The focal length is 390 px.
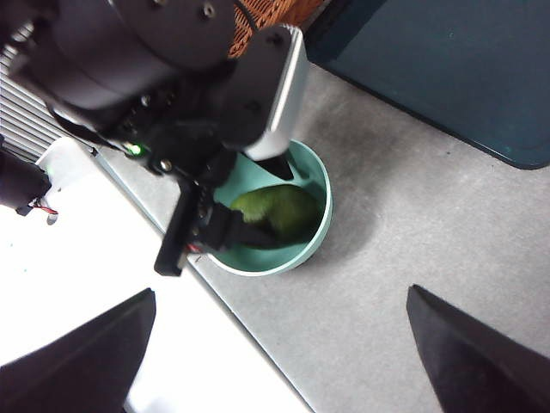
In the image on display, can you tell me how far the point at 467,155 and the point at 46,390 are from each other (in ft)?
1.054

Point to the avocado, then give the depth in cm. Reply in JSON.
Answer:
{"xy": [278, 210], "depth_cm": 30.5}

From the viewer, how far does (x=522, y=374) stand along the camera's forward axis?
0.073 meters

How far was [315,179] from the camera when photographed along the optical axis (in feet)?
1.100

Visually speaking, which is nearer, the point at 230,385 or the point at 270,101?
the point at 270,101

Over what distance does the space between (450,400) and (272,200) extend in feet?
0.735

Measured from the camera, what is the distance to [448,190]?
31.4 cm

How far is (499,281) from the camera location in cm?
28.0

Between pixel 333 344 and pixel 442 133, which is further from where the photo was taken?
pixel 442 133

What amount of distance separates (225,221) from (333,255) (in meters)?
0.108

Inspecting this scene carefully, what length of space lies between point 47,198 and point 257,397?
0.375 metres

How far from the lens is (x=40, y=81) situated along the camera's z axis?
17.1 cm

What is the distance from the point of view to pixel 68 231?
0.467 meters

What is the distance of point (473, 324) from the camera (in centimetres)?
9.4

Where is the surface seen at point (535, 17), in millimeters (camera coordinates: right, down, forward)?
(216, -160, 329)

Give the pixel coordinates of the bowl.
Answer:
(296, 250)

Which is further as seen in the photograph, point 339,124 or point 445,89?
point 339,124

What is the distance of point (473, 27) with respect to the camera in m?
0.348

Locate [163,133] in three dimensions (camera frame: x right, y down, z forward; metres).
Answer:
(-0.064, -0.039, 0.210)
